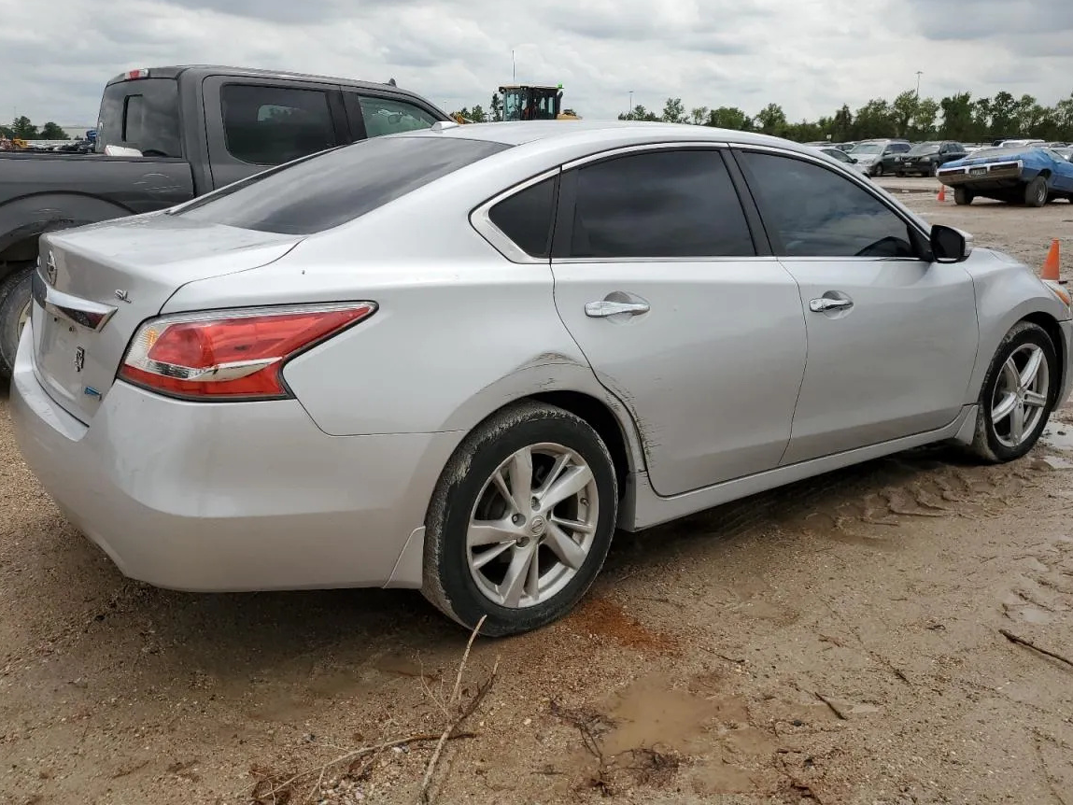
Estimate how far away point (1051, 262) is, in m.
8.55
